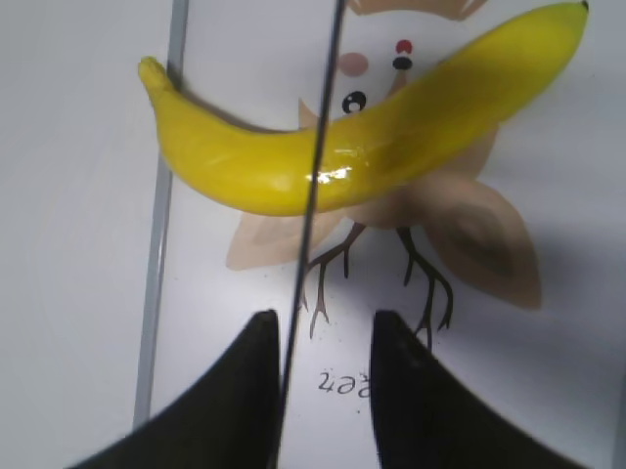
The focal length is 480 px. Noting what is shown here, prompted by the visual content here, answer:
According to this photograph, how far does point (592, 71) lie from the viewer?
0.200 metres

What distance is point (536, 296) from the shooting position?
20.6cm

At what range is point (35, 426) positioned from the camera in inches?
9.86

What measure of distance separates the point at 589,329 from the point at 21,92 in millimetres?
288

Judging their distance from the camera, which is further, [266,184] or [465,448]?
[266,184]

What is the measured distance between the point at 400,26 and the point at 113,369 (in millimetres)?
213

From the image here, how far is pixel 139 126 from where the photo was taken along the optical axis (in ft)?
0.770

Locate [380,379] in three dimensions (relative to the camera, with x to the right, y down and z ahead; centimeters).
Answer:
(1.4, 3.4, 10.2)

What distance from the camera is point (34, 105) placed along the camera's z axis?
242 millimetres

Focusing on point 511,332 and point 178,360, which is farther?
point 178,360

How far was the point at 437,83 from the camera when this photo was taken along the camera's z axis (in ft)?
0.581

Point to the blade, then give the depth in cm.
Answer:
[312,195], 18.7 cm

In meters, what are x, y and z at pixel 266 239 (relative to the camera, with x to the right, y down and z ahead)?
(-0.023, 0.009, 0.222)

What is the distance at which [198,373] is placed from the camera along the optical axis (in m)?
0.229

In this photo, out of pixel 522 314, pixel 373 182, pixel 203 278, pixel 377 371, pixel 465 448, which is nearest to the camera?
pixel 465 448

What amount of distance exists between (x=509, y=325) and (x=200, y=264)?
141mm

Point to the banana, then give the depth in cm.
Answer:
[391,136], 17.8 cm

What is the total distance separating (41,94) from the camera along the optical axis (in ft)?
0.792

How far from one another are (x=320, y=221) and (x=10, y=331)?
6.80 inches
